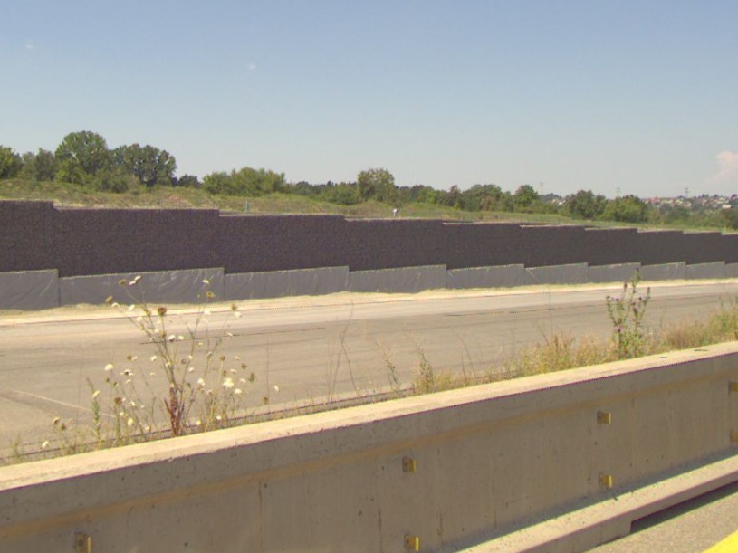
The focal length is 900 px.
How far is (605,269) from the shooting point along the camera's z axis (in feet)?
260

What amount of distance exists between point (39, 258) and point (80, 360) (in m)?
18.6

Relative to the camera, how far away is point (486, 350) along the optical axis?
82.3 feet

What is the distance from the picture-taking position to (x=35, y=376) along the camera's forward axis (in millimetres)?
18433

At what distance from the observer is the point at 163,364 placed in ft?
68.2

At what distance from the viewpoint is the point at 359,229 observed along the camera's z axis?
54.9 metres

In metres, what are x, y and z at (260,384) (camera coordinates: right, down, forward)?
(-2.22, 2.11, 18.28)

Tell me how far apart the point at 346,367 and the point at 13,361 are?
7.91 meters

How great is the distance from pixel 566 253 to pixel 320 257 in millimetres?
28486

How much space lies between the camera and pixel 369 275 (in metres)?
55.4

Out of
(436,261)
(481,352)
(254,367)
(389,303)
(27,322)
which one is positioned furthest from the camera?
(436,261)

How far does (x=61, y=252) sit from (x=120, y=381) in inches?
895

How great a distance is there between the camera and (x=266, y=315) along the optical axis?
117 feet

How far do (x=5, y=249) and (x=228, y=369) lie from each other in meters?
20.7

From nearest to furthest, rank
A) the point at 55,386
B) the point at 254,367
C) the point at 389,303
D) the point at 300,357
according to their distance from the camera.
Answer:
the point at 55,386
the point at 254,367
the point at 300,357
the point at 389,303

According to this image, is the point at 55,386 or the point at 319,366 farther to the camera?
the point at 319,366

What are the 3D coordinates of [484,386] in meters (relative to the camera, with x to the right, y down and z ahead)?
(1.69, 1.58, 14.18)

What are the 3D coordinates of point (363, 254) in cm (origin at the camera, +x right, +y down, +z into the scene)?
(-41, -126, 5533)

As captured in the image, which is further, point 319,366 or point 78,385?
point 319,366

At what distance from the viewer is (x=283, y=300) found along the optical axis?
1739 inches

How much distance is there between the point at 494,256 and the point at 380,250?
505 inches

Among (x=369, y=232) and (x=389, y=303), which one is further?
(x=369, y=232)

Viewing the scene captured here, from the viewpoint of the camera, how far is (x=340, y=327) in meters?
31.1
